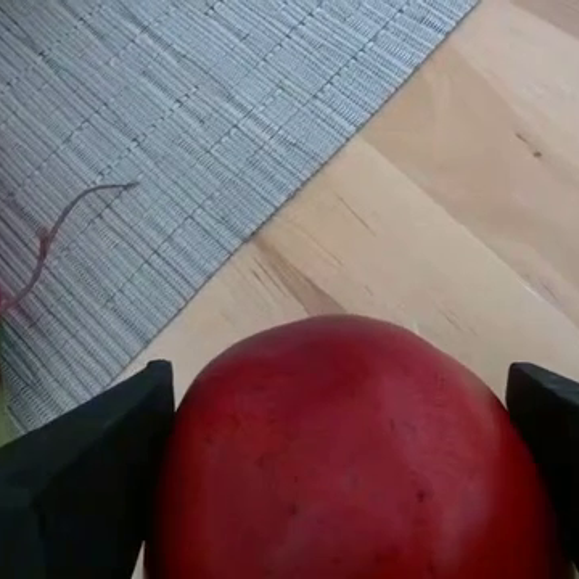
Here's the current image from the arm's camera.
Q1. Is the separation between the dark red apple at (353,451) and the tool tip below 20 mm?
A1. Nope

